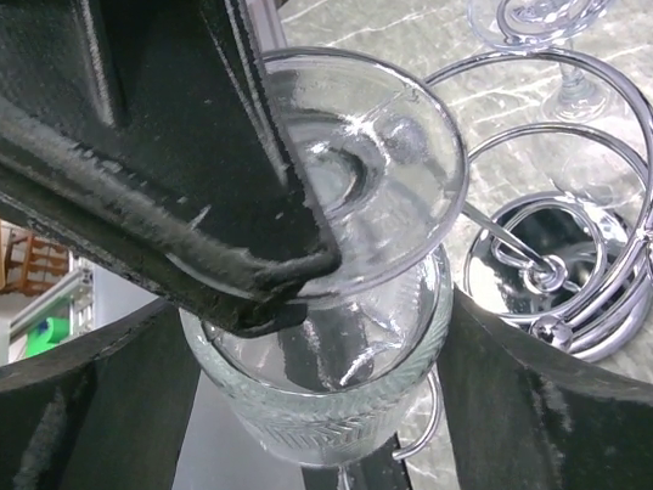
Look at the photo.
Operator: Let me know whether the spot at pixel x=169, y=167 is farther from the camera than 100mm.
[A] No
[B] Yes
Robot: [A]
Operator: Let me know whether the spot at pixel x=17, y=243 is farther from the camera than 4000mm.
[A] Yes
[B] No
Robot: [B]
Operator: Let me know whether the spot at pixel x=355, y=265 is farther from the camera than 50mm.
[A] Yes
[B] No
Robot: [A]
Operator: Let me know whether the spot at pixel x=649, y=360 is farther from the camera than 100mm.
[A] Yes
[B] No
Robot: [A]
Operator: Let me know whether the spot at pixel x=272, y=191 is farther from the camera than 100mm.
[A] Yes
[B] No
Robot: [B]
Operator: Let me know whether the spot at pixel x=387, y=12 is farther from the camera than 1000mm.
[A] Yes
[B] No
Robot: [B]
